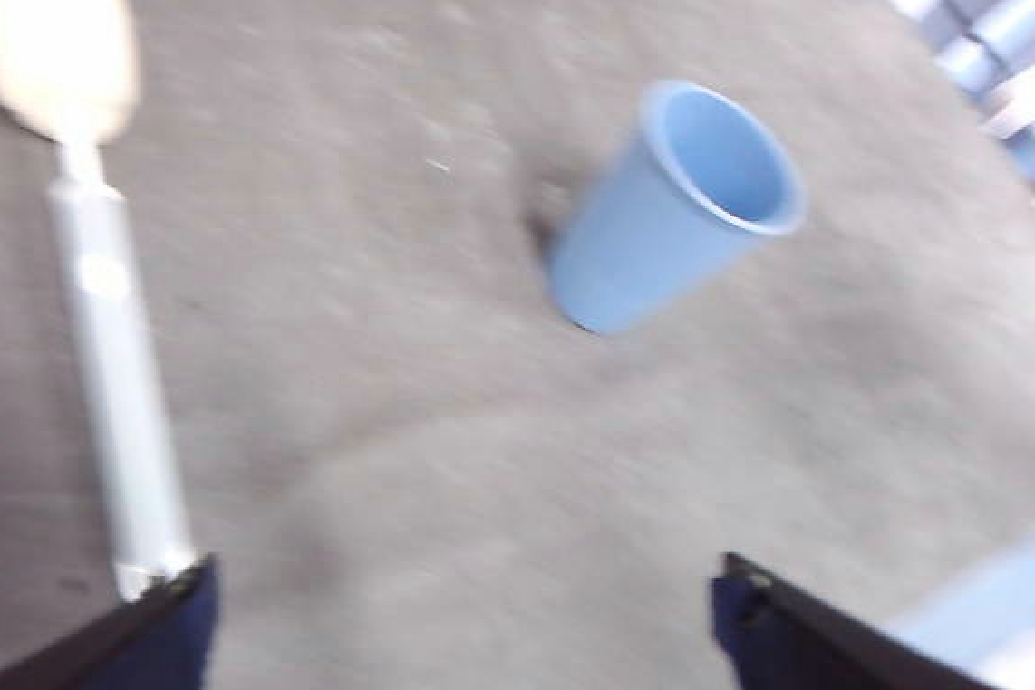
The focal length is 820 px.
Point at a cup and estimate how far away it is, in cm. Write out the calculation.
Pixel: (626, 243)
Edges: (549, 260), (767, 131)
Apparent span = √((767 − 549)² + (260 − 131)²) = 253 px
Physical span ≈ 11.5 cm
Depth = focal length × physical span ÷ apparent span = 820 × 11.5 ÷ 253 = 37.3 cm
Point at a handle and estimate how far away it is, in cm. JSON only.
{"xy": [98, 263], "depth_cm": 29.9}
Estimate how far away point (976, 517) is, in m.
0.514
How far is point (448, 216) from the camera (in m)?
0.423
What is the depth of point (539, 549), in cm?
35.5
